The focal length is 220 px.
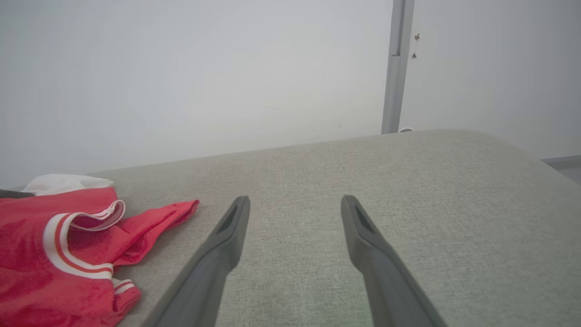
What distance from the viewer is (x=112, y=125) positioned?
1.651 feet

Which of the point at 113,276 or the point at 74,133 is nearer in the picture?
the point at 113,276

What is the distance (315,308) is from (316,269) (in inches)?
1.15

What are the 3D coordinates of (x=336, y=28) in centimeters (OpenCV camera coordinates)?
(9.1, -26.8, 44.7)

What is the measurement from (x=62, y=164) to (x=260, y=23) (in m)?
0.594

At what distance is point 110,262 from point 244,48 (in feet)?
1.364

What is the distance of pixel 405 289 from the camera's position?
0.062m

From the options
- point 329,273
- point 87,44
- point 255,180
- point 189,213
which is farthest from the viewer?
point 87,44

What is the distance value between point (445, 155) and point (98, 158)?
724mm

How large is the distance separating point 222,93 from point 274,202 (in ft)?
1.099

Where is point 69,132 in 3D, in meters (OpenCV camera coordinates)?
(-0.513, -0.070, 0.502)

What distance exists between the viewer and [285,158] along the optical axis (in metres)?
0.336

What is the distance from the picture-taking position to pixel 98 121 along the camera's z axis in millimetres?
495

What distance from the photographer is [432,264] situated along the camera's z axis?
171mm

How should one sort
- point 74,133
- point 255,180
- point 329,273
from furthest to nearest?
1. point 74,133
2. point 255,180
3. point 329,273

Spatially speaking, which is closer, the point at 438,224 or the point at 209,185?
the point at 438,224

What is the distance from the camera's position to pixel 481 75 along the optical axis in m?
0.561

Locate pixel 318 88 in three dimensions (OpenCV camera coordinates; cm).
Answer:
(6.3, -16.5, 50.3)

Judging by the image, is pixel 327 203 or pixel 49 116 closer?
pixel 327 203

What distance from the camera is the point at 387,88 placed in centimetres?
52.0

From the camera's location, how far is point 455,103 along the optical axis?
0.596 meters

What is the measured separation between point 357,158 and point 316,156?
0.058m

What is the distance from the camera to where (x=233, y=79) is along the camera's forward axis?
479 millimetres
